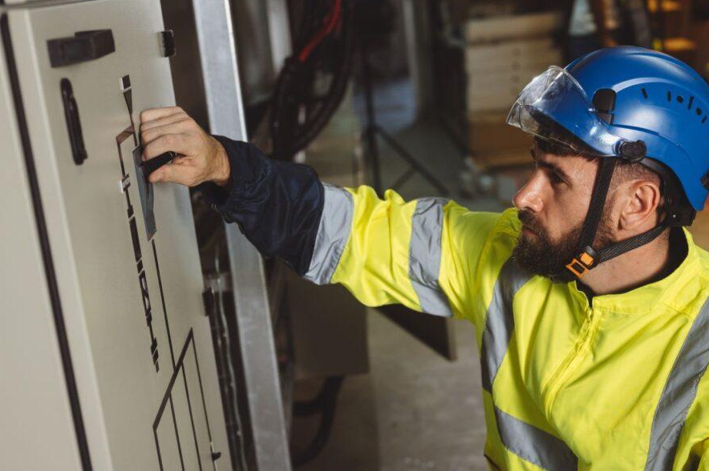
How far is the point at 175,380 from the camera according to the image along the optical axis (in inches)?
43.3

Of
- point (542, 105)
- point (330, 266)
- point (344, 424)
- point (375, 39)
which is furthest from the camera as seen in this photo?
point (375, 39)

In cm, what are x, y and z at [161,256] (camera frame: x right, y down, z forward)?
(-27, 3, 107)

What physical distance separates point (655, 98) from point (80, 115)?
0.83m

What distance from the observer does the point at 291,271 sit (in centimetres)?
252

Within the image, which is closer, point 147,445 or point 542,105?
point 147,445

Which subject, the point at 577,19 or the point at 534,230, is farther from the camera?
the point at 577,19

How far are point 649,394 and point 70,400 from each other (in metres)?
0.79

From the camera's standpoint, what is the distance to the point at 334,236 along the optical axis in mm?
1382

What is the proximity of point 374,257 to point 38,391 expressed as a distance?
0.76 metres

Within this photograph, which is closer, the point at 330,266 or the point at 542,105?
the point at 542,105

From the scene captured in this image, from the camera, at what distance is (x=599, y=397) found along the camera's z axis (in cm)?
116

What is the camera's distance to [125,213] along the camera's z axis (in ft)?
3.01

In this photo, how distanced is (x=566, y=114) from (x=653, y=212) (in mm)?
228

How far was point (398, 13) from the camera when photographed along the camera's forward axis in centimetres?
978

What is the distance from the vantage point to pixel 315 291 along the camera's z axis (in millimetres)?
2519

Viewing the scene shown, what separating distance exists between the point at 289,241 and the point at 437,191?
4.31m

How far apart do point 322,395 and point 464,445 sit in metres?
0.56

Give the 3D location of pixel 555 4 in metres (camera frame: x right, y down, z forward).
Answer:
(1.69, -1.95, 6.53)

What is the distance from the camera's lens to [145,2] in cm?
108

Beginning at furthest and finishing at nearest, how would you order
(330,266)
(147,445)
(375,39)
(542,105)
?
(375,39), (330,266), (542,105), (147,445)

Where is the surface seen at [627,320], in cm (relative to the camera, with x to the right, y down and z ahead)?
(41, 13, 118)

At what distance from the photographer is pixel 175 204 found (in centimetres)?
119
